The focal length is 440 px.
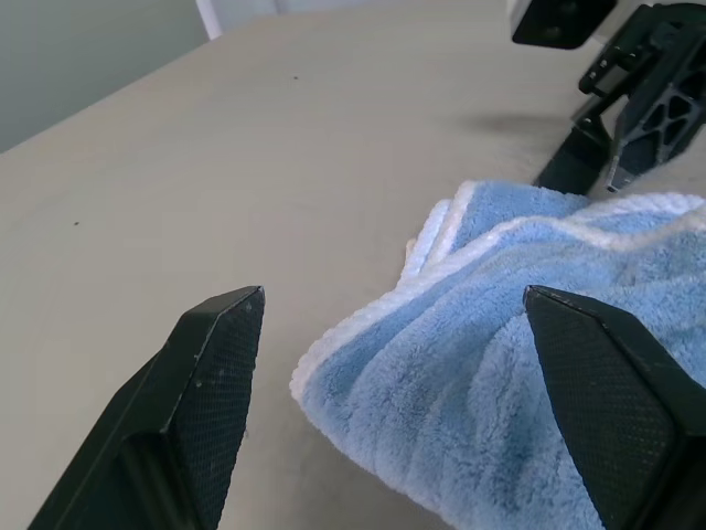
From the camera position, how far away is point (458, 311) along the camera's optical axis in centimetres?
14.6

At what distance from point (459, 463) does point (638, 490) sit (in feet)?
0.168

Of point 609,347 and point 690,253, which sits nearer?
point 609,347

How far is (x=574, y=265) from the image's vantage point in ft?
0.501

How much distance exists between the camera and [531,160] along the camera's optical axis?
0.892 ft

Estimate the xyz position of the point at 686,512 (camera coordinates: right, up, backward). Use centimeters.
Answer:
(4.5, -3.3, -5.8)

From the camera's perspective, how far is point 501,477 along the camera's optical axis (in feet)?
0.342

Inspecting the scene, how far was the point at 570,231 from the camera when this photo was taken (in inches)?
6.89

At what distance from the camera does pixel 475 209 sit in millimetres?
209

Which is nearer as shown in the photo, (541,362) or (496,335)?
(541,362)

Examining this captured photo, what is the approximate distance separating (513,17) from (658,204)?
0.127 meters

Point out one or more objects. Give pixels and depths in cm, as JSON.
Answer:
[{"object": "towel", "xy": [496, 364], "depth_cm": 12.3}]

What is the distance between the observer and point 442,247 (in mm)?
204

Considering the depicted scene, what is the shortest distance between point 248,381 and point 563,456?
0.074 m

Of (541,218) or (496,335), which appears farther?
(541,218)

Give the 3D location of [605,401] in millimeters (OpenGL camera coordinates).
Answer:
(42, -22, -72)

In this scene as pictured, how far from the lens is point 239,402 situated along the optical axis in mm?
85

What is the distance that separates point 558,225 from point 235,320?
0.146 m
